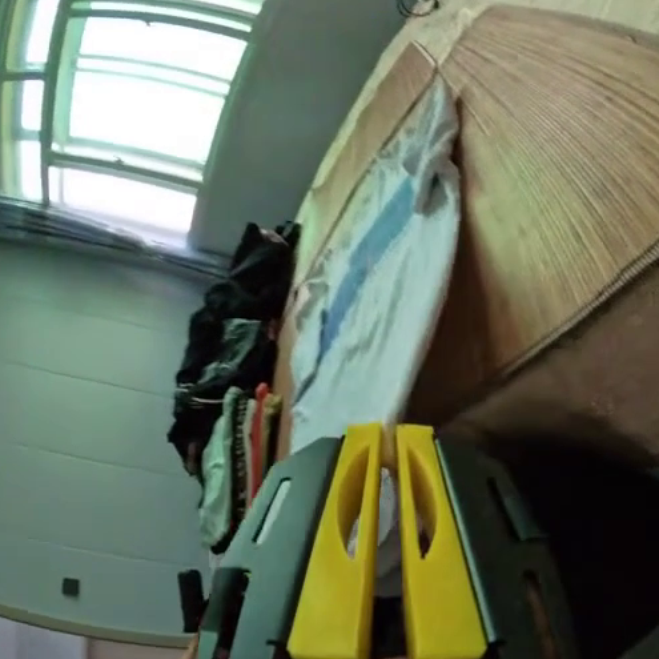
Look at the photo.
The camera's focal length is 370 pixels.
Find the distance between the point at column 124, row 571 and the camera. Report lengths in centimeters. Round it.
174 centimeters

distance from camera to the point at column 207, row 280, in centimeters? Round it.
314 centimeters

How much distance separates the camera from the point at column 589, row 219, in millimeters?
214 millimeters

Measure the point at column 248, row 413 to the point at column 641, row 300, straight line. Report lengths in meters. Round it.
0.94 meters

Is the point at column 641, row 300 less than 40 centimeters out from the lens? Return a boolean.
true

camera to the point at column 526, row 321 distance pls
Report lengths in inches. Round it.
10 inches

